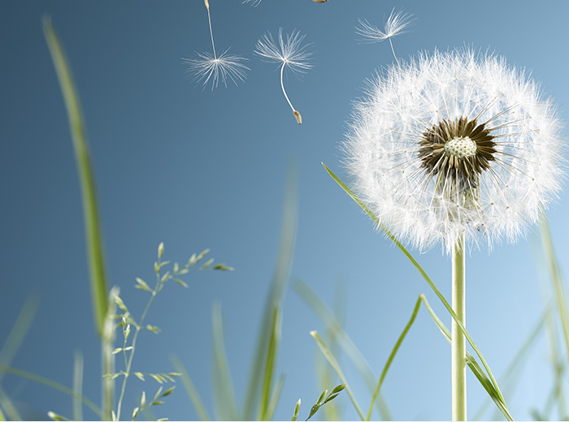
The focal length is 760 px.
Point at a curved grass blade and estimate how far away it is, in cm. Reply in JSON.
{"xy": [82, 175], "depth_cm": 18.0}
